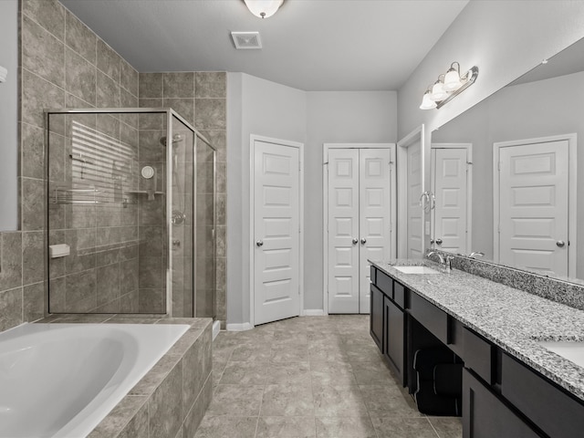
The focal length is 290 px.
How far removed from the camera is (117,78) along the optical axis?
9.23 feet

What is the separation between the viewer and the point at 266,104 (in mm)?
3355

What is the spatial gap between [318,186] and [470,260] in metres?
1.93

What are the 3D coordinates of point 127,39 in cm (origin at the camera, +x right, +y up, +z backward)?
(-144, 157, -258)

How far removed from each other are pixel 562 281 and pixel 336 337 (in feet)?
6.55

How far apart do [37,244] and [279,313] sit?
7.70ft

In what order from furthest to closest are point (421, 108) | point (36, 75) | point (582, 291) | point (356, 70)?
point (356, 70), point (421, 108), point (36, 75), point (582, 291)

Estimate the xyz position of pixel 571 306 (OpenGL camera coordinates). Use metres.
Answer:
(1.25, -0.39, -1.31)

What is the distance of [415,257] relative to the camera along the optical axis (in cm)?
317

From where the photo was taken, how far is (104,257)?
6.76ft

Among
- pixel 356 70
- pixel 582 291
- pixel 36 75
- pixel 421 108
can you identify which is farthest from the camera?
pixel 356 70

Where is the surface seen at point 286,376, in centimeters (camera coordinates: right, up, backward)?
(-5, -119, -224)

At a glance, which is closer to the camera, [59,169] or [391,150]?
[59,169]

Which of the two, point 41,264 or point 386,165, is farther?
point 386,165

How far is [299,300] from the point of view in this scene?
11.8ft

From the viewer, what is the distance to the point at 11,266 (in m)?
1.71

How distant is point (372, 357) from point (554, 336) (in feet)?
5.86

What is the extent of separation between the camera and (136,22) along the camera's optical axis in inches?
92.4

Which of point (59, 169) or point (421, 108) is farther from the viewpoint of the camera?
point (421, 108)

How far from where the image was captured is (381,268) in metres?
2.33

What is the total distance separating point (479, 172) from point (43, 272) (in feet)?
9.43

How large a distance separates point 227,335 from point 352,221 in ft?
6.26

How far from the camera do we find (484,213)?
184cm
